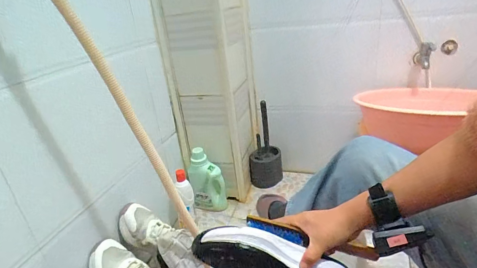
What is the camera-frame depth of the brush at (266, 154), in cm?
118.3
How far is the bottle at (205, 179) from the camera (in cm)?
107.5
